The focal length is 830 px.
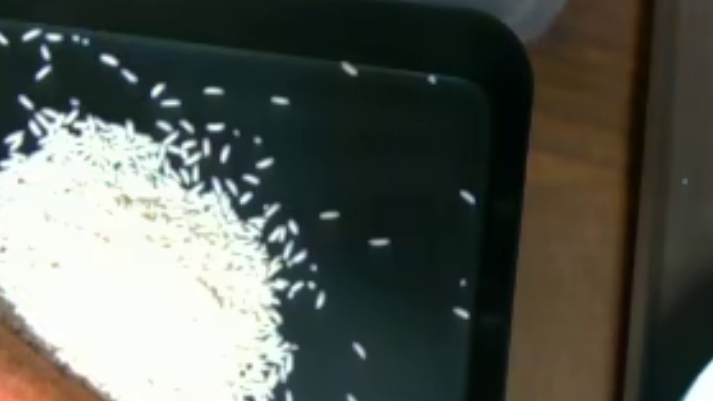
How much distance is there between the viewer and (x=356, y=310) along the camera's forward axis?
11.95 inches

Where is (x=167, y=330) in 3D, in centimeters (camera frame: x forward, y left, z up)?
(30.5, 6.4, -4.6)

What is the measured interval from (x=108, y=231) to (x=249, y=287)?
5.3cm

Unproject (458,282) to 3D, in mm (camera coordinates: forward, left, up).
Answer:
(304, -38, -30)

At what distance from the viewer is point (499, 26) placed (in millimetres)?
286

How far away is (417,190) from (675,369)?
11.7 centimetres

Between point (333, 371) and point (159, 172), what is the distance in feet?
0.314

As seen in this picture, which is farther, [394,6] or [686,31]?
[686,31]

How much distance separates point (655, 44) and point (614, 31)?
1.7cm

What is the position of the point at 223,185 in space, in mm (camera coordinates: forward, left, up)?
(316, 46, 5)

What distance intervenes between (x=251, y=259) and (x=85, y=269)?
0.186ft

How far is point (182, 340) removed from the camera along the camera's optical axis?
0.304 metres

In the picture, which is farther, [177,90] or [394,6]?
[177,90]

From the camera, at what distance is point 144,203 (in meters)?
0.316

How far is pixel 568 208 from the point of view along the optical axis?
31.0cm

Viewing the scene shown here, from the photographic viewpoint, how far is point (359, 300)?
304mm

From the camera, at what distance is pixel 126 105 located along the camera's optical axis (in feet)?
1.066

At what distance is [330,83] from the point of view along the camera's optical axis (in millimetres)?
323

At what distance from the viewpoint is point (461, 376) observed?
0.296 meters

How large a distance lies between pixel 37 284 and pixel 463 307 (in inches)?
5.87
